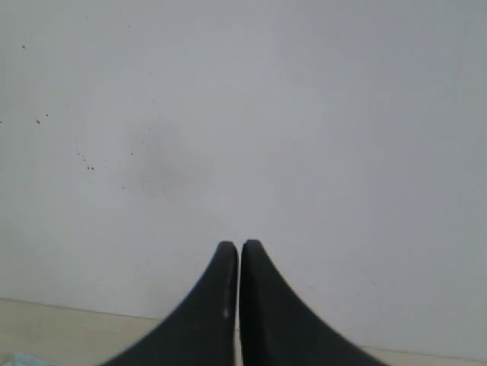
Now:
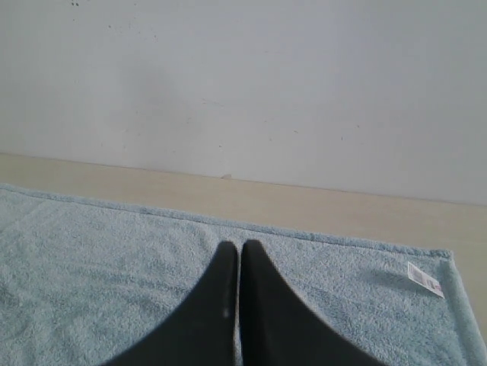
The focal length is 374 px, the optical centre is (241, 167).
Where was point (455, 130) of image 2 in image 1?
[469, 287]
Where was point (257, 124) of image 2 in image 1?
hidden
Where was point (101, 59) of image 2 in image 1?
[109, 219]
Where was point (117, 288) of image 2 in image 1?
out of view
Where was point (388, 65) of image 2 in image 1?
[393, 228]
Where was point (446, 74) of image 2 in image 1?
[452, 237]
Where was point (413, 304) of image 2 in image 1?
out of view
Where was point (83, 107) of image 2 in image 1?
[91, 261]
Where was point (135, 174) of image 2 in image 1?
[143, 327]
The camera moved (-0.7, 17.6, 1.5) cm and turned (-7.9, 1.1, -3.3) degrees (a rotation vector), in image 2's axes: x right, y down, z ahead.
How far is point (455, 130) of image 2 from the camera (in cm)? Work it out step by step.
In image 1: (469, 287)
Lens distortion: small
Corrected for the turn = (469, 287) rotated by (7.9, -1.1, 3.3) degrees = (446, 243)
Disparity in y = 243 − 130 = 113 px
Pixels from centre = 243 − 167 = 76 px
Depth = (focal length × move down − pixels from centre × move ahead) / disparity = (374 × 17.6 − 76 × 1.5) / 113 = (6582.4 − 114) / 113 = 6468.4 / 113 = 57.2 cm
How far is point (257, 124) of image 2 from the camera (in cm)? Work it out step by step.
In image 1: hidden, so can't triangulate
Estimated depth ≈ 65.4 cm
